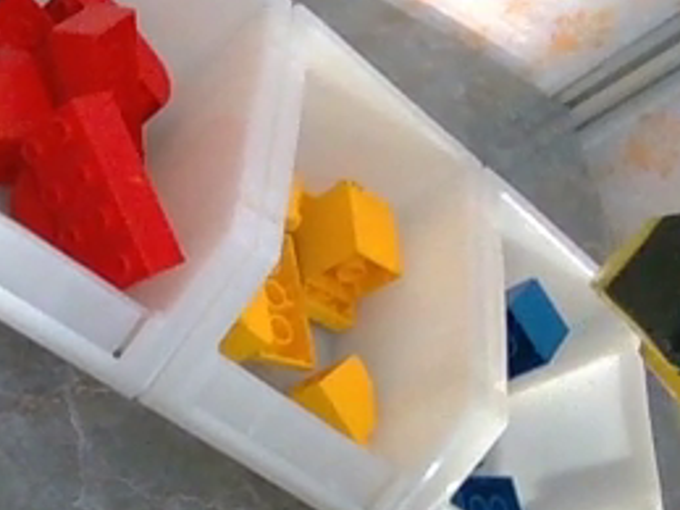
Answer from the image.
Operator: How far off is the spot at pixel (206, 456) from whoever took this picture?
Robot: About 39.3 cm
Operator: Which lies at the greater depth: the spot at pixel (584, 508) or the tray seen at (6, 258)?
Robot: The spot at pixel (584, 508)
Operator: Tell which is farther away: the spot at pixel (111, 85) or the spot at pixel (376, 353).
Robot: The spot at pixel (376, 353)
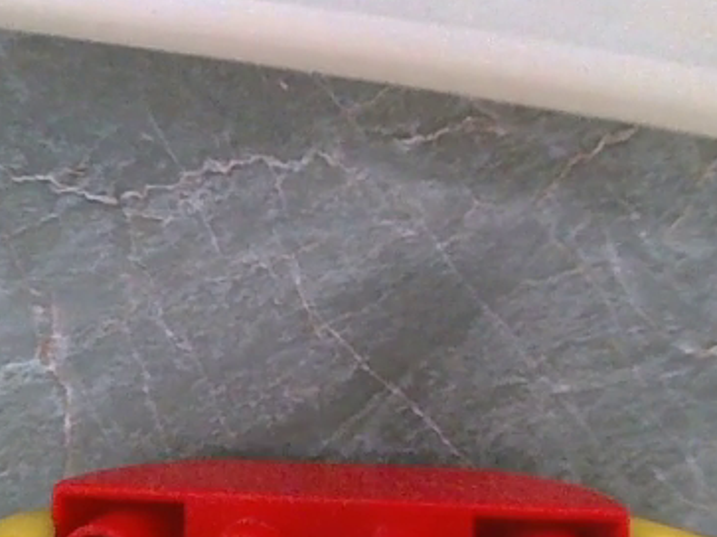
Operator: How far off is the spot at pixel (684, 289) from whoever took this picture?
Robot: About 10.8 cm
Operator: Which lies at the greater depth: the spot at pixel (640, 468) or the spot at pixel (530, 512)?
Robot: The spot at pixel (640, 468)
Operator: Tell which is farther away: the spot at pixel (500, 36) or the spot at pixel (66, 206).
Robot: The spot at pixel (66, 206)
